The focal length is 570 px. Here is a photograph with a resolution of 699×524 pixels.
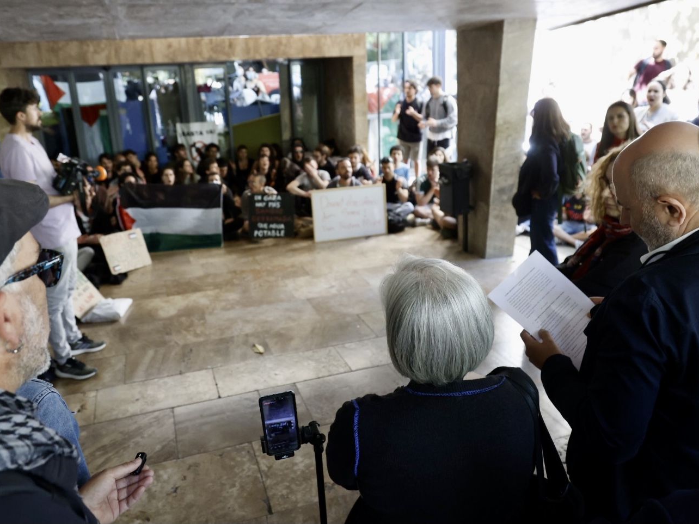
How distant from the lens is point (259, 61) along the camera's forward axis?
38.0 feet

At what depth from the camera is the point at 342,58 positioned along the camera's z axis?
10.9 m

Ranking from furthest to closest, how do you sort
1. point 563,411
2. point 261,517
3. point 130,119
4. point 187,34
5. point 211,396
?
1. point 130,119
2. point 187,34
3. point 211,396
4. point 261,517
5. point 563,411

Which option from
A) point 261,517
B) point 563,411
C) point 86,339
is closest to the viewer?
point 563,411

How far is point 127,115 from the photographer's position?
11140 mm

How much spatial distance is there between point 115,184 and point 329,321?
515 cm

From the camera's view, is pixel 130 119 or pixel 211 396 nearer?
pixel 211 396

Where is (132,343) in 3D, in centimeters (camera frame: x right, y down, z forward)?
(-182, 68, 472)

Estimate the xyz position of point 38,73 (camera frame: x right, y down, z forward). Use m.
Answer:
(-5.72, -3.46, 10.37)

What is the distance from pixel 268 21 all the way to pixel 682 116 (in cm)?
565

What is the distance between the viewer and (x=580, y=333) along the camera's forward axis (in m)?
2.01

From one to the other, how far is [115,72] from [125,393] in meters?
8.85

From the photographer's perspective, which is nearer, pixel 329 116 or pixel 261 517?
pixel 261 517

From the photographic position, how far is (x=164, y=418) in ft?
11.8

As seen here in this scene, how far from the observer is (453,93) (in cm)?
1447

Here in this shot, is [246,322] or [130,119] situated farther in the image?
[130,119]

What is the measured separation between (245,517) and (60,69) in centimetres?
1032

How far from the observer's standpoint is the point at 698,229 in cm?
151

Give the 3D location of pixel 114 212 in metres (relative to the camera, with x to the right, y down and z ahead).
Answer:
(-3.05, -0.64, 7.34)

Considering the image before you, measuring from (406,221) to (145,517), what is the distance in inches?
234

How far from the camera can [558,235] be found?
707cm

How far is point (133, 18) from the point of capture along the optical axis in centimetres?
476

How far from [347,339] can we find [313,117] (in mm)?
8441
